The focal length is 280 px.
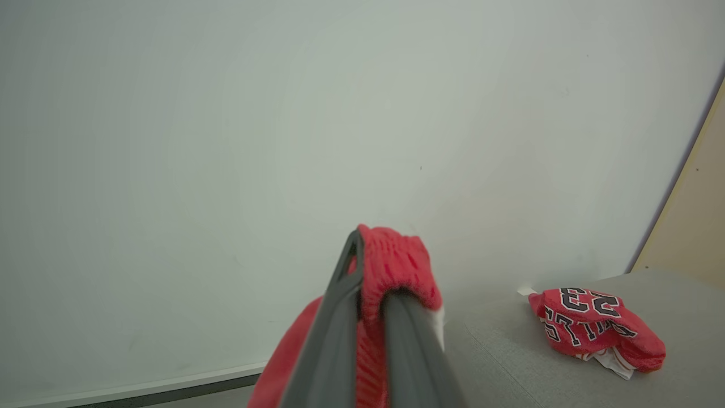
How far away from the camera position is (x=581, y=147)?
0.864 meters

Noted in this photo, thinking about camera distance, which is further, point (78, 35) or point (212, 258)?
point (212, 258)

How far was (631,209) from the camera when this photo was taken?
1.133 m

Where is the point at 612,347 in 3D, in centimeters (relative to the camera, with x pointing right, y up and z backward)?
(43.7, -23.0, -46.4)

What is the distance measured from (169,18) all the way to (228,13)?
0.287 ft

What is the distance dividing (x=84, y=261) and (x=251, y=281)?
29.3 centimetres

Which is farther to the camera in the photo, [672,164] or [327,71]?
[672,164]

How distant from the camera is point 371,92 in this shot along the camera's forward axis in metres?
0.566

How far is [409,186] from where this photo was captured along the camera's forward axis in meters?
0.679

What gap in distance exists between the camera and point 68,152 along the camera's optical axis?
415 millimetres

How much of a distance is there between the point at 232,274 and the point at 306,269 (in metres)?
0.160

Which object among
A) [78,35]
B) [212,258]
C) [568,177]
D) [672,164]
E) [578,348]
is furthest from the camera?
[672,164]

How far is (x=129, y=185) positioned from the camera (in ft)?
1.519

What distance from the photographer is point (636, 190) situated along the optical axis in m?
1.094

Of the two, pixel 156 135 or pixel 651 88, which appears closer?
pixel 156 135

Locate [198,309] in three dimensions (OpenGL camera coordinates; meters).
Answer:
(-0.353, -0.202, -0.588)

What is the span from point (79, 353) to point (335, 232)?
57.6 centimetres

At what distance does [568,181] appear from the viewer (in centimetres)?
89.8

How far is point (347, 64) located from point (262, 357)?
0.712m

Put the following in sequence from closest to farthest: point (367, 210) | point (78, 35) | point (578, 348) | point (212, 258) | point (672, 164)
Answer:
point (78, 35)
point (578, 348)
point (212, 258)
point (367, 210)
point (672, 164)

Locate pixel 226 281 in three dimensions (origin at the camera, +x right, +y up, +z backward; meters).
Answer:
(-0.291, -0.140, -0.590)

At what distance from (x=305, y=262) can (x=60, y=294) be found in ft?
1.483

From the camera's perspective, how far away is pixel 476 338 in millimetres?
547
